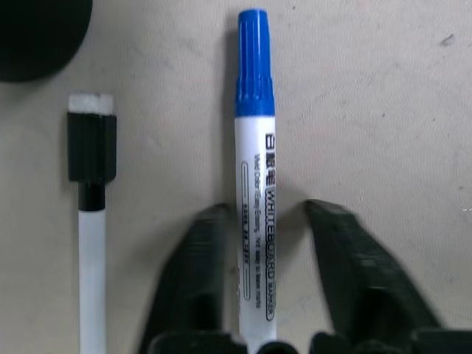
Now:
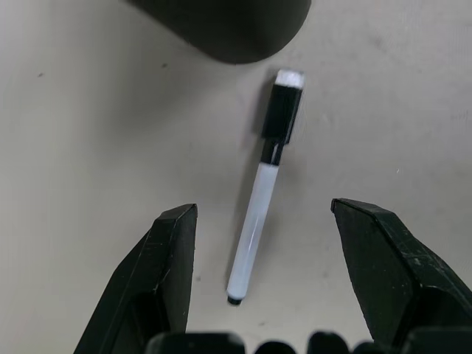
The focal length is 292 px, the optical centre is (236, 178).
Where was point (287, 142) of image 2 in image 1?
[112, 178]
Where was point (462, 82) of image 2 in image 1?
[288, 80]
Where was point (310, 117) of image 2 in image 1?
[135, 142]
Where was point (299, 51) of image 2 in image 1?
[102, 65]
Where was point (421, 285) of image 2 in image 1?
on the gripper
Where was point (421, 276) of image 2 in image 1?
on the gripper
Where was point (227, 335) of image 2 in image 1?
on the gripper
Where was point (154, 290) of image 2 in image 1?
on the gripper
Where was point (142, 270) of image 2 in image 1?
on the gripper
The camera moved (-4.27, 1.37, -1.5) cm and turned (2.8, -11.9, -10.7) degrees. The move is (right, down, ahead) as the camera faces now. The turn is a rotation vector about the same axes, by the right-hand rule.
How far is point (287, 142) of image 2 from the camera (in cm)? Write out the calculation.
Same point in image 1: (112, 178)
Lens distortion: small
Without the rotation = (112, 178) rotated by (-2.8, 11.9, 10.7) degrees = (179, 176)
Shift in x = 179 - 287 = -108 px
Pixels from centre = 179 - 236 = -57 px
Depth = (focal length * move right - pixels from centre * move ahead) / shift = (292 * (-4.27) - (-57) * (-1.5)) / (-108) = (-1246.84 - 85.5) / (-108) = -1332.34 / (-108) = 12.3 cm
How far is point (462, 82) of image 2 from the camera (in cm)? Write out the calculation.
Same point in image 1: (288, 80)
Lens distortion: too large to triangulate
Depth by eye ≈ 10.8 cm
